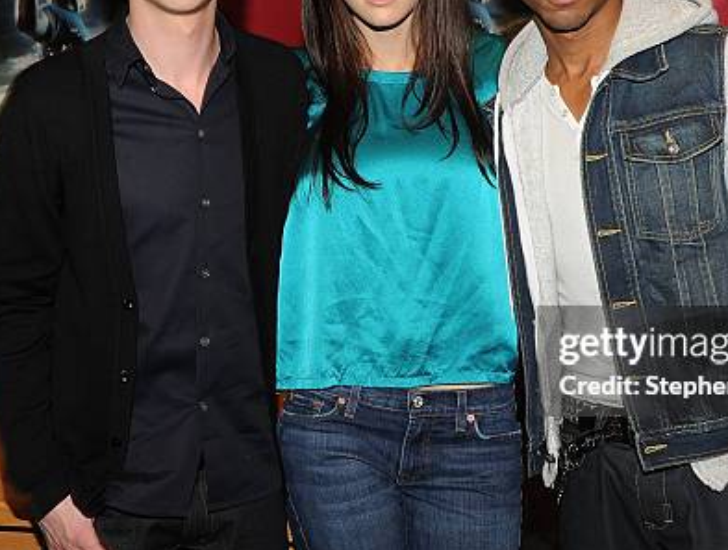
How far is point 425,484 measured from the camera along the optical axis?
189 cm

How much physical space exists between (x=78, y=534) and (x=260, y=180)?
0.62m

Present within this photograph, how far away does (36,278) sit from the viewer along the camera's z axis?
1.88 meters

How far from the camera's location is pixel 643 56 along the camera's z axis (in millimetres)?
1882

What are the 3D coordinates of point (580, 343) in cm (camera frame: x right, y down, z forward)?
(35, 11, 193)

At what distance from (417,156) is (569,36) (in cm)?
33

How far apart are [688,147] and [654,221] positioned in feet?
0.41

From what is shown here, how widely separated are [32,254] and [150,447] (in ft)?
1.15

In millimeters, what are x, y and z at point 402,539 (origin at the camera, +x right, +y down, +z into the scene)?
(62, 420, 1930)

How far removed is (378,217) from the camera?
1.88m

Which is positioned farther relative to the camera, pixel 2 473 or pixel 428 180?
pixel 2 473

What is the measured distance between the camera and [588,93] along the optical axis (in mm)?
1924

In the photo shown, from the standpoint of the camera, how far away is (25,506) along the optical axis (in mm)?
2136

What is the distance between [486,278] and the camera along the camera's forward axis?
1.92 m

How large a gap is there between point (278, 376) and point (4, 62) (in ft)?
11.4

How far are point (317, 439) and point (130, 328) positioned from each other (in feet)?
1.09

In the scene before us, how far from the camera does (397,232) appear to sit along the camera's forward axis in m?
1.89

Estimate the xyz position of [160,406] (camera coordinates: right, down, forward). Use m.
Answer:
(-0.32, 0.21, 1.93)

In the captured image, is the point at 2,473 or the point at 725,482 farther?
the point at 2,473

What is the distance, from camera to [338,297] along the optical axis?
192cm
